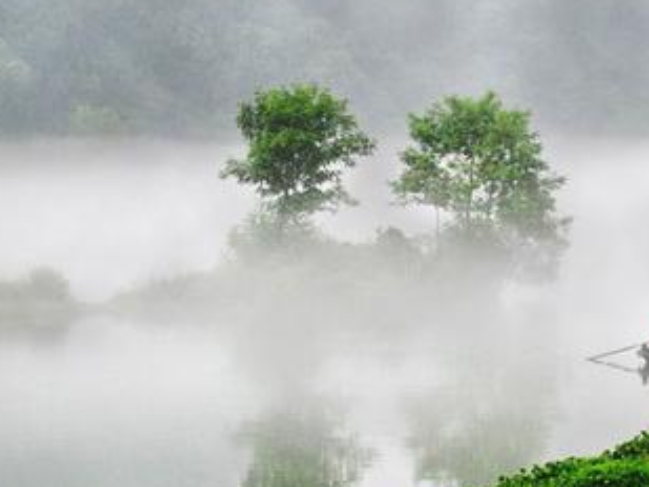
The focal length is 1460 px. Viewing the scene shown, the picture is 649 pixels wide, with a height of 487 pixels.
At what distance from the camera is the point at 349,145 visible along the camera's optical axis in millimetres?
68056

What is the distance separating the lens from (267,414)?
1348 inches

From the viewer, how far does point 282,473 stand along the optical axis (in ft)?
84.7

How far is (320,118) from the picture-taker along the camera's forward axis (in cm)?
6813

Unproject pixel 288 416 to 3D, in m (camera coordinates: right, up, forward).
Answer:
(-0.82, -4.01, 33.80)

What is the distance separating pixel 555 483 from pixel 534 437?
8.04 meters

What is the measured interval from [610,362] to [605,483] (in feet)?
84.5

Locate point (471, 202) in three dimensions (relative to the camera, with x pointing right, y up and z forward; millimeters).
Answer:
(6978, 1952, 68981)

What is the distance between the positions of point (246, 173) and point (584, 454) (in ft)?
142

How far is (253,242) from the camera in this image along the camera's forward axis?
73842 millimetres

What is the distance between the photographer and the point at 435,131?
68695 mm

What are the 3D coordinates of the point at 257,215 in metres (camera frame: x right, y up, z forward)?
(-3.51, 1.49, 77.26)

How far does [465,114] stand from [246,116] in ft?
33.6

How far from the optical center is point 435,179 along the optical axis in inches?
2720

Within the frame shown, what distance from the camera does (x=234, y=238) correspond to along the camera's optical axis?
2997 inches

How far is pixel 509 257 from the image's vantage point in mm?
70889
